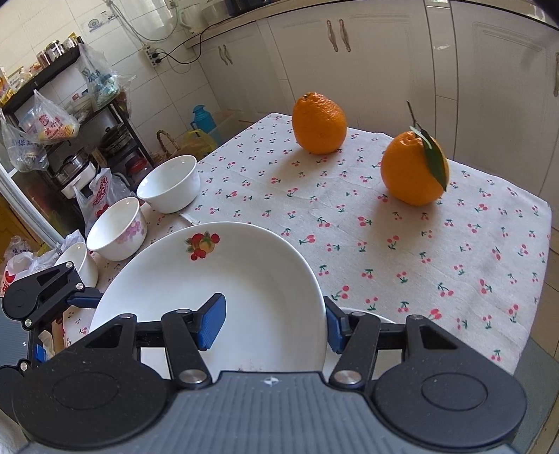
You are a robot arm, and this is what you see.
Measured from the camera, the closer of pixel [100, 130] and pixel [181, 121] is pixel [100, 130].
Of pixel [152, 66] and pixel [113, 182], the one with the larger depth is pixel [152, 66].
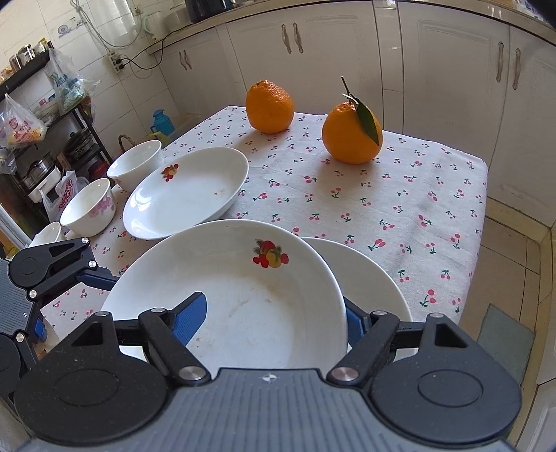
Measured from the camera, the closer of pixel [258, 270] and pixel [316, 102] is pixel [258, 270].
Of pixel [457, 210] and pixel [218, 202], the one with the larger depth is pixel [218, 202].
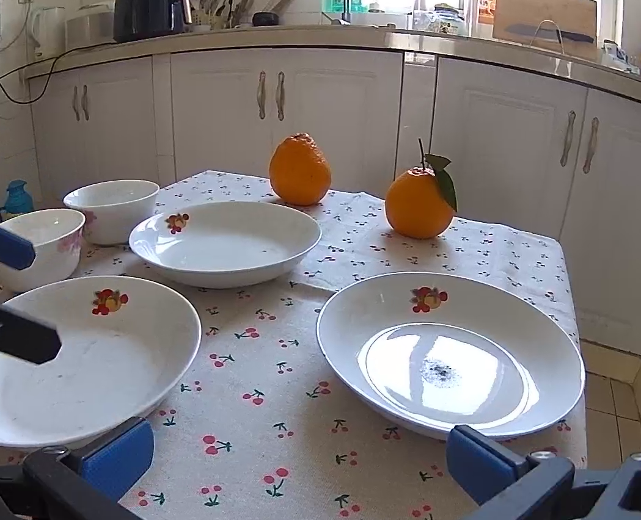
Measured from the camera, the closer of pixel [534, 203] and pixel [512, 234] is pixel [512, 234].
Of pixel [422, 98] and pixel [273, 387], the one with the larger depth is pixel [422, 98].
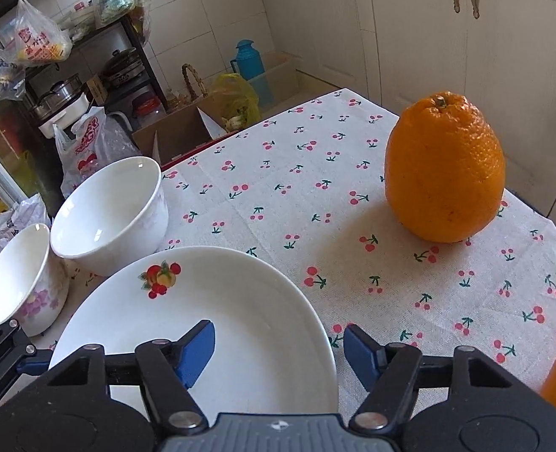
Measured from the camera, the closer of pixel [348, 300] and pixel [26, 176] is pixel [348, 300].
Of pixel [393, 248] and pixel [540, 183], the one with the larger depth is pixel [540, 183].
